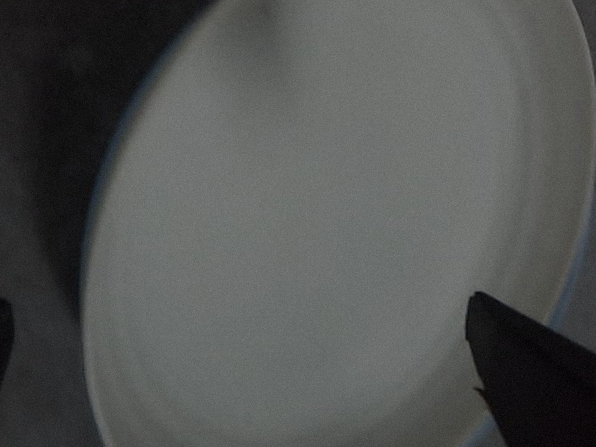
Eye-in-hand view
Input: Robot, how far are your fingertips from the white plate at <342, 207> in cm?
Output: Estimated at 9.4 centimeters.
